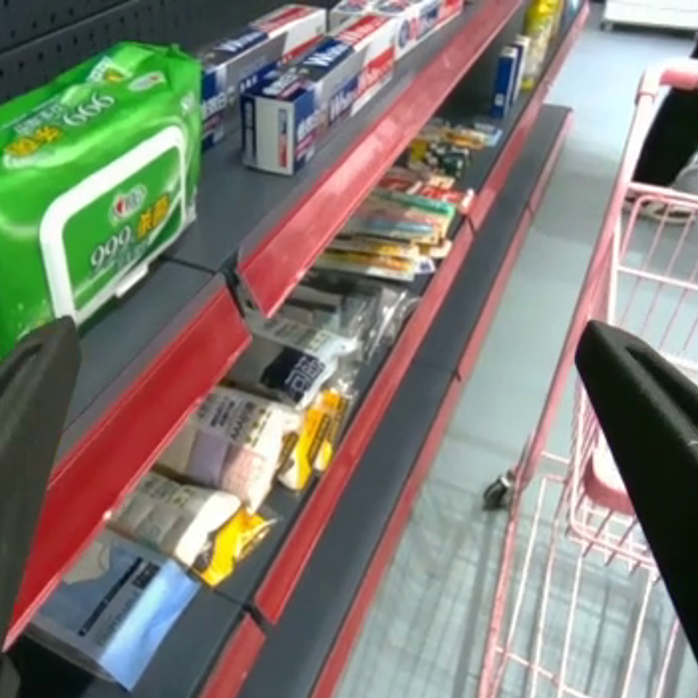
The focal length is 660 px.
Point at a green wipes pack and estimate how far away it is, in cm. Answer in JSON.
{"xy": [46, 189], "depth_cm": 29.8}
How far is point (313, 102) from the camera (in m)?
0.49
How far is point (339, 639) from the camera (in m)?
1.05
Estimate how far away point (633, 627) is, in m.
1.19
